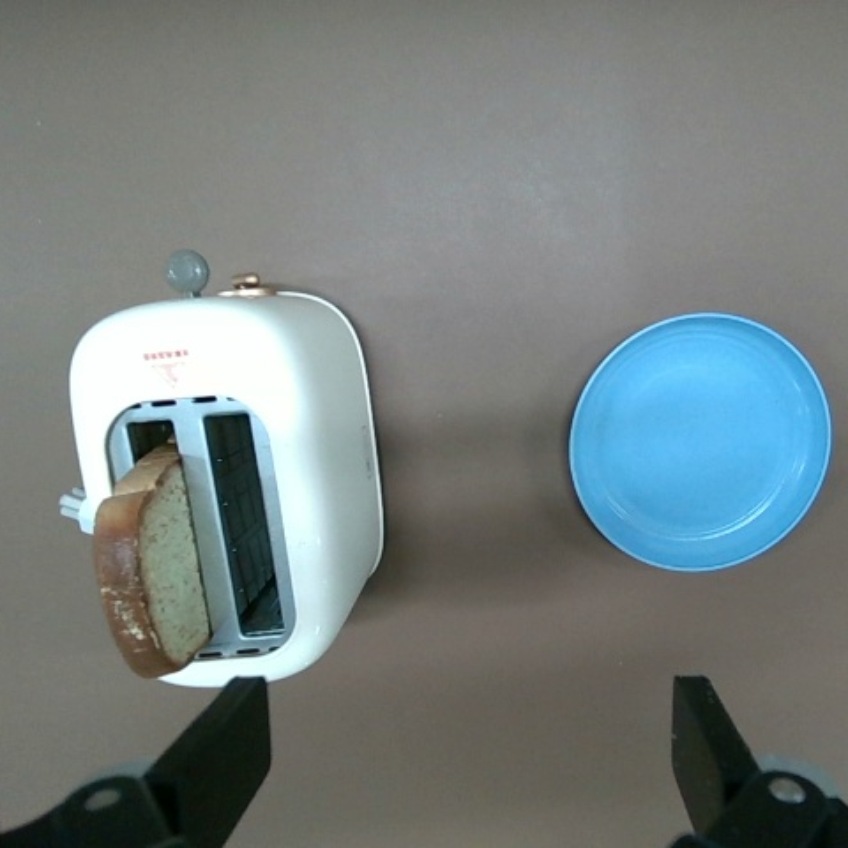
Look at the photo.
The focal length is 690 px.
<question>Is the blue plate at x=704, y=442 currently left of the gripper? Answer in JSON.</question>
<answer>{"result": false}</answer>
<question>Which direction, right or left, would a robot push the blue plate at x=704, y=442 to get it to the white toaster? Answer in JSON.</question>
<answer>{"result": "left"}</answer>
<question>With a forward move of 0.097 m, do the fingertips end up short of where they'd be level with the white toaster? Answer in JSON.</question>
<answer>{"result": true}</answer>
